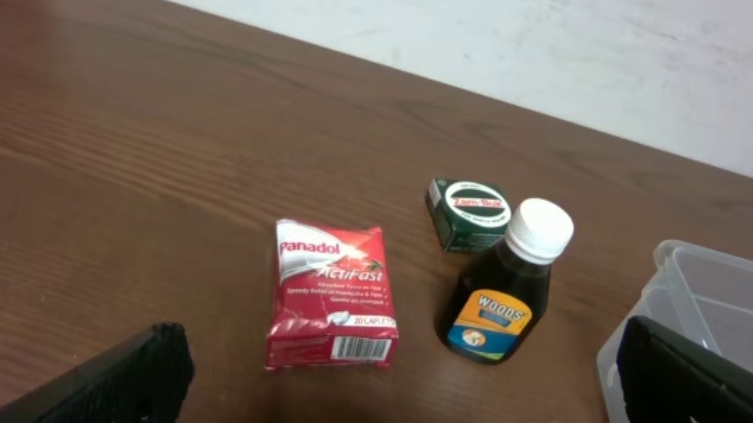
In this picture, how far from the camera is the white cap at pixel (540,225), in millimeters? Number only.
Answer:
223
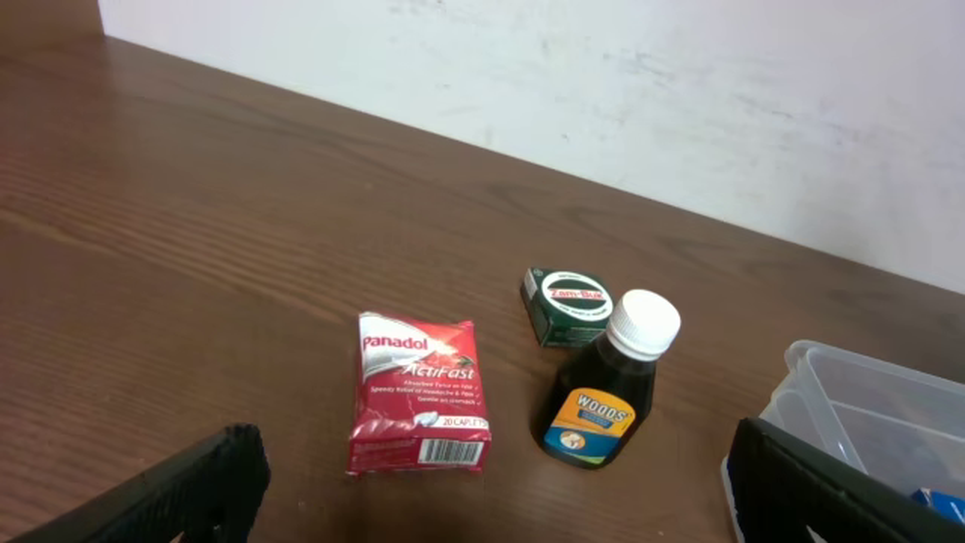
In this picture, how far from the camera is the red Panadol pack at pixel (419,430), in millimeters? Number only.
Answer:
238
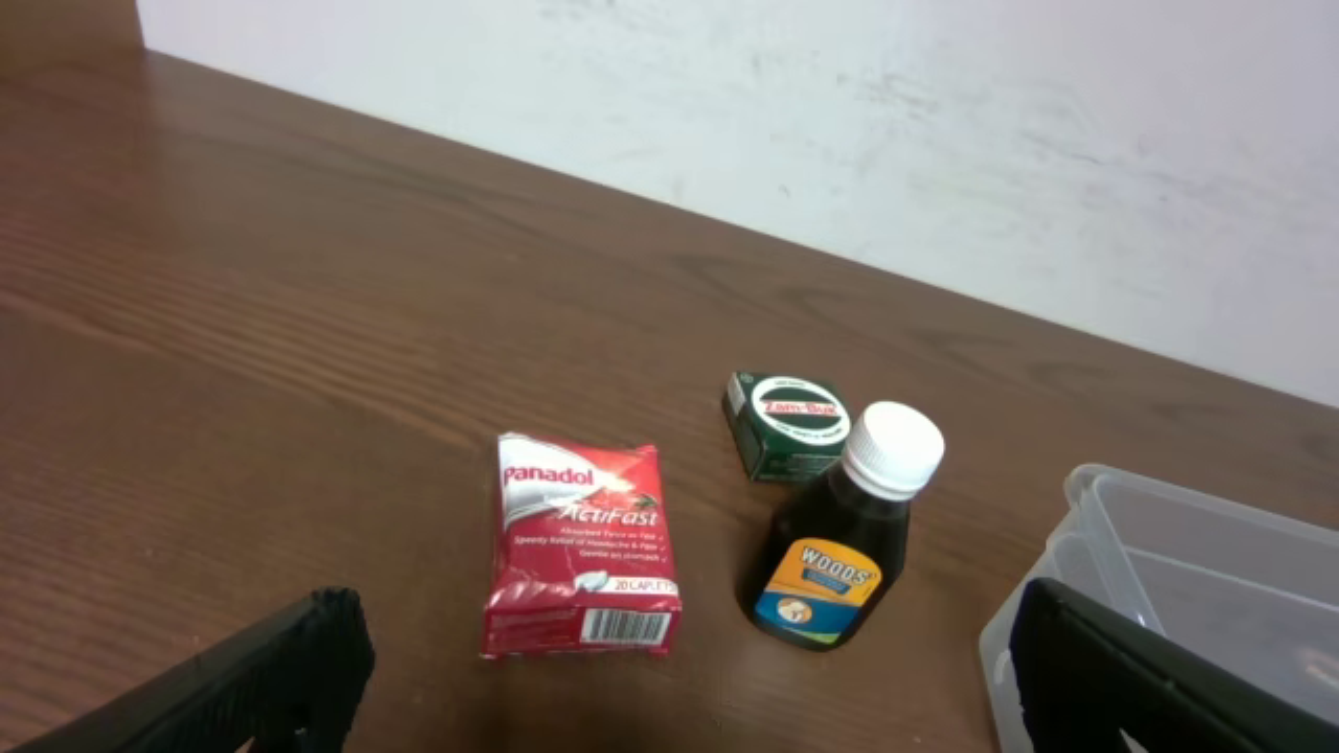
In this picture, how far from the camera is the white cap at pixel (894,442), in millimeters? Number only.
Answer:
223
